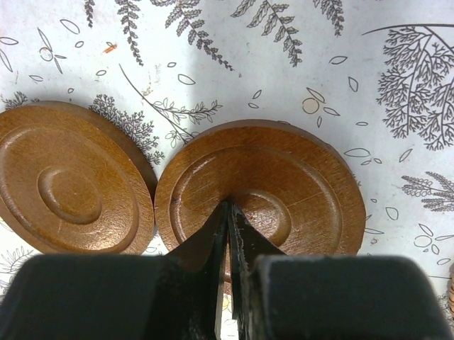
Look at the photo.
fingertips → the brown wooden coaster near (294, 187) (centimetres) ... 4
